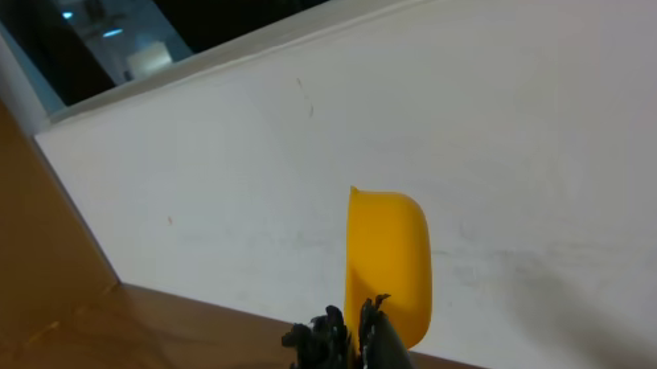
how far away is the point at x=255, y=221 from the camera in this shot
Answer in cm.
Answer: 54.7 cm
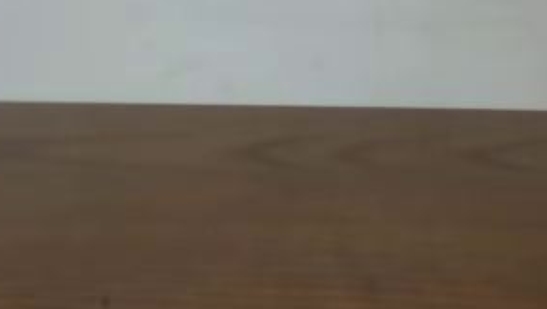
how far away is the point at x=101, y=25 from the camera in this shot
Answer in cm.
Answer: 60.2 cm
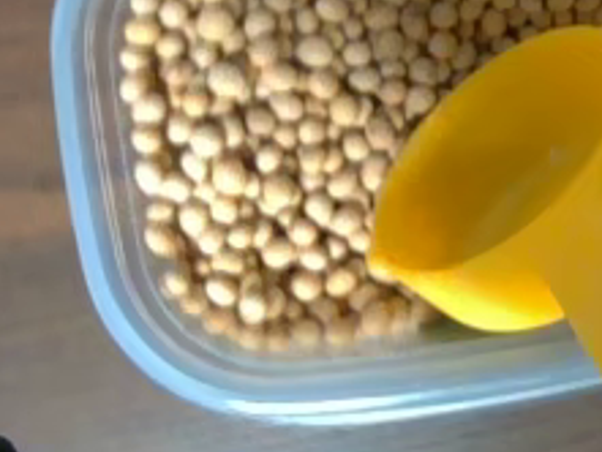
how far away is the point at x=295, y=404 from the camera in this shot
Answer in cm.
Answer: 17.7 cm
